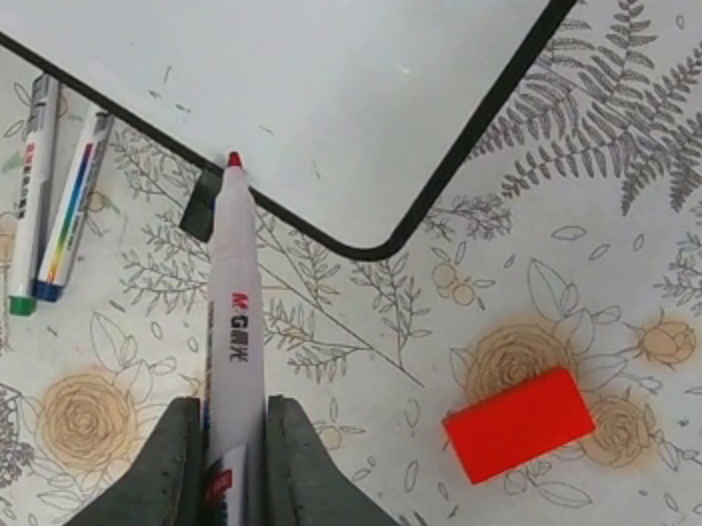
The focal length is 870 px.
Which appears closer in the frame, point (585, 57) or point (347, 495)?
point (347, 495)

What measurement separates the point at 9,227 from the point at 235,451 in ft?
0.846

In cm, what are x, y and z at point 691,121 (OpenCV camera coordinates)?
(12.6, -5.3, 34.6)

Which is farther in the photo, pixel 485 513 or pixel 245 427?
pixel 485 513

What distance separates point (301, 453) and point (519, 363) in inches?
9.47

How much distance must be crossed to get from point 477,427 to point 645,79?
0.479 feet

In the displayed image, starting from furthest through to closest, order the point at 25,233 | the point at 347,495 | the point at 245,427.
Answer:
the point at 25,233 > the point at 245,427 > the point at 347,495

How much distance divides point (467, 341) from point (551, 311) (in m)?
0.034

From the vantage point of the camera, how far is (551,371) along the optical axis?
0.338m

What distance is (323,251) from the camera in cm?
34.0

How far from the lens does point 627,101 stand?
0.346m

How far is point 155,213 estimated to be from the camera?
0.339 meters

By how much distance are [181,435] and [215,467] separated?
0.035ft

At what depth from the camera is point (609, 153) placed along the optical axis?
13.59 inches

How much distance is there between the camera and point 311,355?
0.339 metres

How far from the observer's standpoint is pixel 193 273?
339 mm

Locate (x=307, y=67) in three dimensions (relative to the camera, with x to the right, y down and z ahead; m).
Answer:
(-0.015, -0.061, 0.274)

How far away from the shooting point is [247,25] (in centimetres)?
27.2

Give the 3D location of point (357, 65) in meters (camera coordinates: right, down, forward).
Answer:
(0.001, -0.060, 0.267)

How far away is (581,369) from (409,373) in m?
0.065

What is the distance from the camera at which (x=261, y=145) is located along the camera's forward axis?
0.301 metres

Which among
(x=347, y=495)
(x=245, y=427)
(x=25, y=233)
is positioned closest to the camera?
(x=347, y=495)

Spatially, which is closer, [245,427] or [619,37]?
[245,427]
